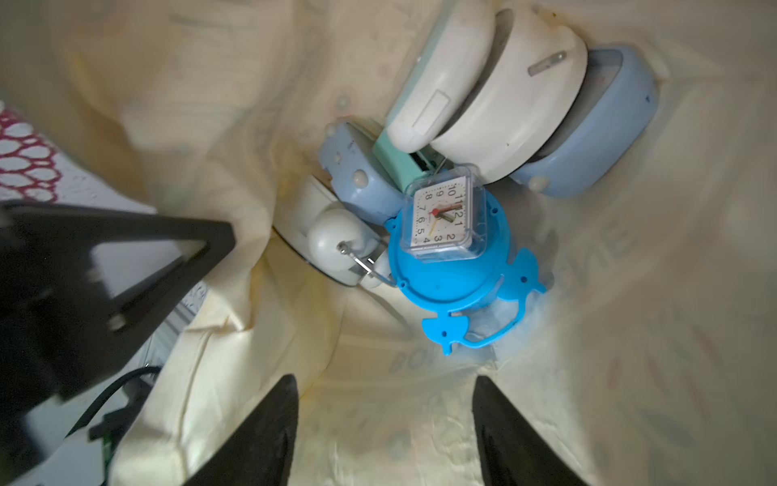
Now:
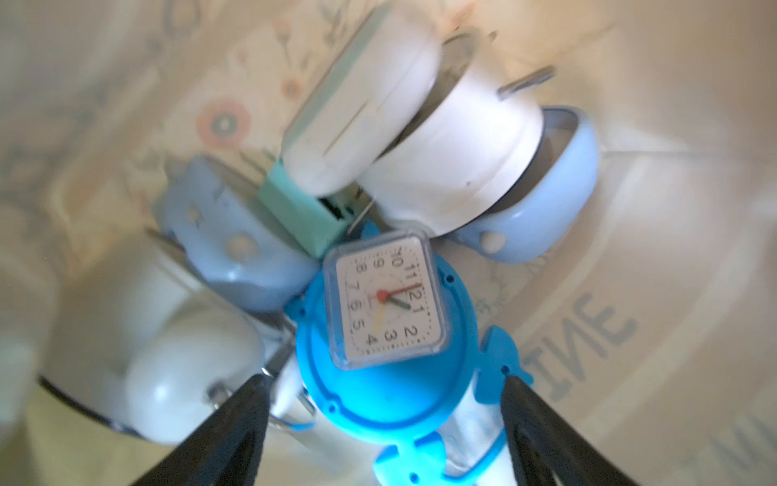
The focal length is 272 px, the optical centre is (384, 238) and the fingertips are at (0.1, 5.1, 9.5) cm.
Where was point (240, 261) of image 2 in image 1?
[359, 187]
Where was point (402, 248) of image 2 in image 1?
[457, 184]
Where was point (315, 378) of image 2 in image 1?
[396, 266]
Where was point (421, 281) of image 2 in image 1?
[463, 205]
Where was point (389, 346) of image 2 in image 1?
[436, 244]
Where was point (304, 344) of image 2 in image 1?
[392, 245]
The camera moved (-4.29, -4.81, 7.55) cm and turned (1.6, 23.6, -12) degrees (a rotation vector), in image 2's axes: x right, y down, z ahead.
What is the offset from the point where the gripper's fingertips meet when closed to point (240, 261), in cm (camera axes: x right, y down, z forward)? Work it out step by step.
Match in image 1: (359, 187)
Lens distortion: small, but non-square pixels can throw off triangulation
Depth ≈ 13.6 cm
Right of the camera = (x − centre x) × depth / focal length = (240 − 384) × 13.6 / 272 = -7.2 cm
Down from the camera = (y − centre y) × depth / focal length = (261 − 238) × 13.6 / 272 = 1.2 cm
Offset = (right, down, depth) − fingertips = (-7.2, 1.2, 13.6) − (0.1, 5.1, 9.5) = (-7.3, -3.9, 4.1) cm
Between the fingers? no
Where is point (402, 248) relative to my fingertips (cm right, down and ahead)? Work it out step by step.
Match in image 1: (457, 184)
Lens distortion: small, but non-square pixels can throw off triangulation
Depth ≈ 14.9 cm
Right of the camera = (x − centre x) × depth / focal length = (402 − 384) × 14.9 / 272 = 1.0 cm
Down from the camera = (y − centre y) × depth / focal length = (248 − 238) × 14.9 / 272 = 0.5 cm
Offset = (right, down, depth) − fingertips = (1.0, 0.5, 14.9) − (0.1, 5.1, 9.5) = (0.9, -4.6, 5.4) cm
Between the fingers? no
